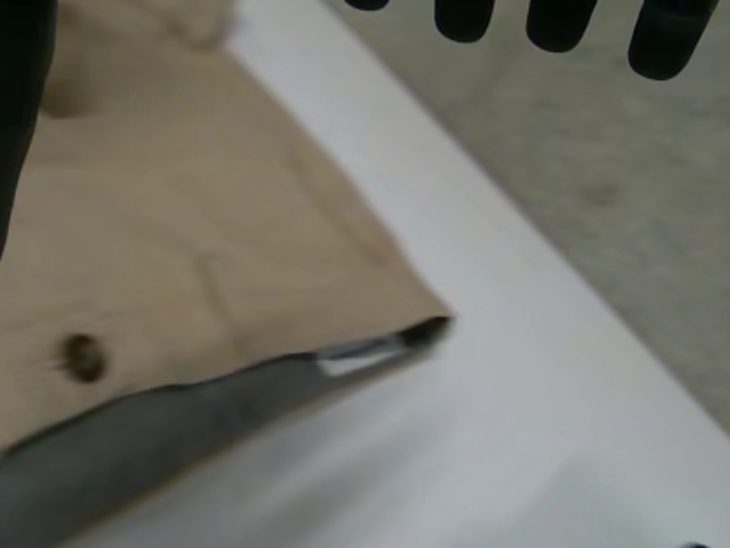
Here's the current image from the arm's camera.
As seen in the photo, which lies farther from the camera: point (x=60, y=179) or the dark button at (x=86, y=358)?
The farther one is point (x=60, y=179).

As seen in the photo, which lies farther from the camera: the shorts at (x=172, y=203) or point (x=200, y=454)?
The farther one is the shorts at (x=172, y=203).

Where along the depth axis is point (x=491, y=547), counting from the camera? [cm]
It's 32.1 cm away.

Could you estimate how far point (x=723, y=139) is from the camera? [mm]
Around 590 mm.

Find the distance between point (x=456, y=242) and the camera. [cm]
Somewhere near 53.1 cm.

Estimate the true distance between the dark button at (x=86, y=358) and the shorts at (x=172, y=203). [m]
They're about 0.101 m apart.

